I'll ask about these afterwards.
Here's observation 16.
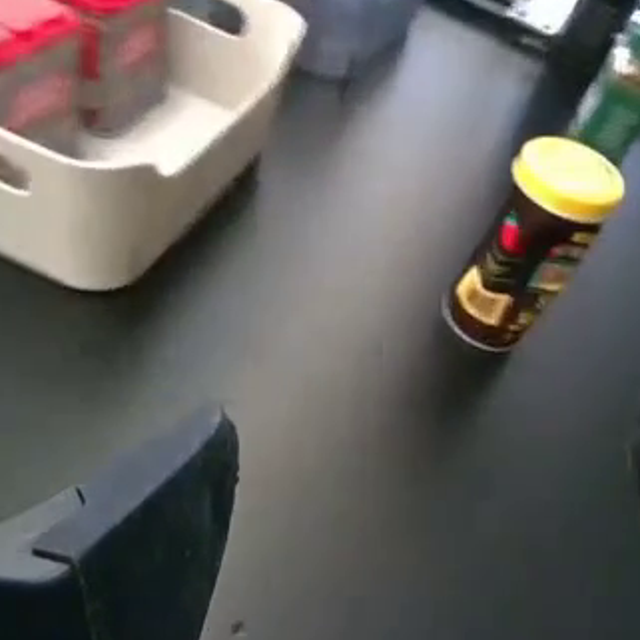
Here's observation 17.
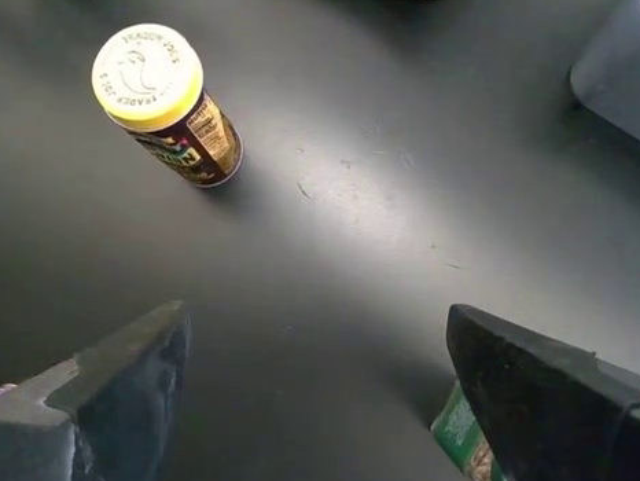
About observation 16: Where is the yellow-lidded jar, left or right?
right

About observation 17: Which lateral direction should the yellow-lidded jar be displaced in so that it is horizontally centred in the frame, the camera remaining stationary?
right

